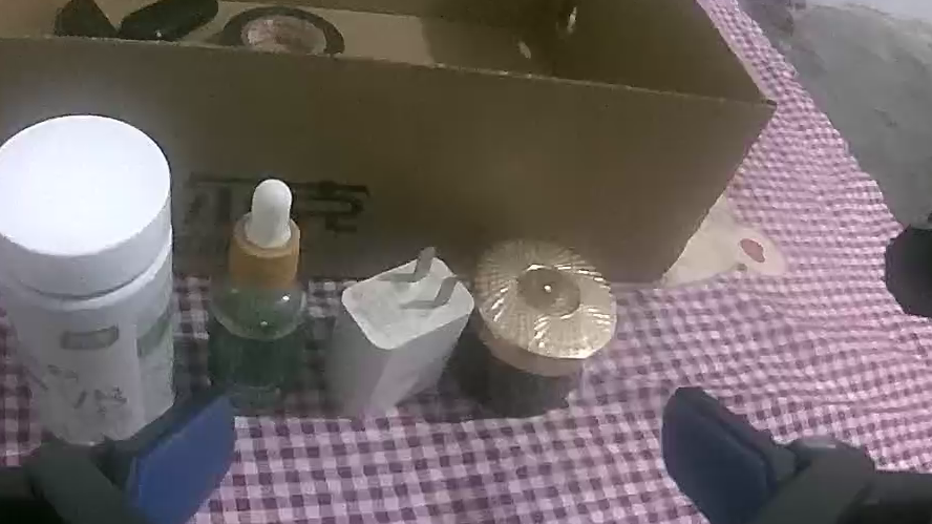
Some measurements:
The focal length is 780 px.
How wide does the hand have to open to take the dropper bottle near (257, 307)?
3.1 cm.

Which of the two, the cardboard box near (525, 131) or the dropper bottle near (257, 307), is further from the camera?
The cardboard box.

